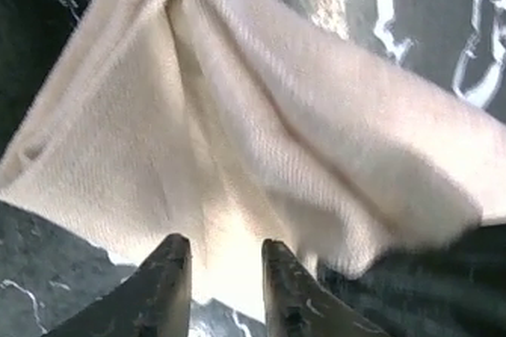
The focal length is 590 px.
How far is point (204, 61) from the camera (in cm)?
14.3
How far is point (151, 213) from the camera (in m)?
0.152
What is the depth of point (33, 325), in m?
0.180
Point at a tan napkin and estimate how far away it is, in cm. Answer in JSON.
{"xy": [197, 112], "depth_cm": 15.1}
